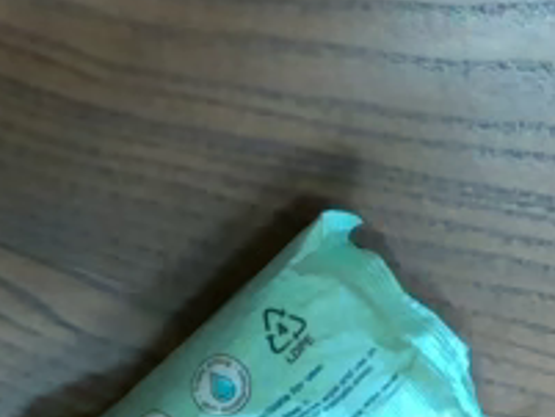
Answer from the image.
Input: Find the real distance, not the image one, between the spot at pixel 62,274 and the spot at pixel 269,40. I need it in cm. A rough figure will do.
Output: ~7 cm
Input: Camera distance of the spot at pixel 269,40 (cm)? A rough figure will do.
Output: ~20 cm
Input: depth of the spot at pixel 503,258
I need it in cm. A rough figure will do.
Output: ~21 cm
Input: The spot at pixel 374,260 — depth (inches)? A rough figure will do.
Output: ~8 in
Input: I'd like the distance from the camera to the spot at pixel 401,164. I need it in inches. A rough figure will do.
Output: ~8 in
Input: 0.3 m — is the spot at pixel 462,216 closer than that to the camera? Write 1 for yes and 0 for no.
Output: 1
